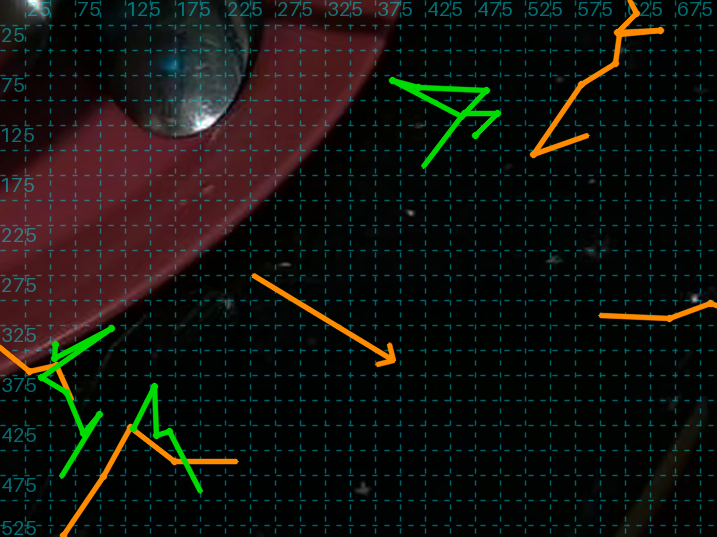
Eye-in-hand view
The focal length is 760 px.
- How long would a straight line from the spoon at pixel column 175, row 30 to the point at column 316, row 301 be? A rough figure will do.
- ~0.07 m.
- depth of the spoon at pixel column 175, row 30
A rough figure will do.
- ~0.16 m.
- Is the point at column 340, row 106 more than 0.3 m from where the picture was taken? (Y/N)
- N.
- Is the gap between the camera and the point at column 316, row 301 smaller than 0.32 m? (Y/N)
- Y.
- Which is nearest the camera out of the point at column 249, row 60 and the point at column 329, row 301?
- The point at column 329, row 301.
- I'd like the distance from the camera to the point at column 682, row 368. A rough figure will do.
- ~0.11 m.
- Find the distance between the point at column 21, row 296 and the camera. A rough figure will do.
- ~0.13 m.
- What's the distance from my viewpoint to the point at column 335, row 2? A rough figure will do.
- ~0.16 m.
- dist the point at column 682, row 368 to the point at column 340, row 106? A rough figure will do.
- ~0.07 m.
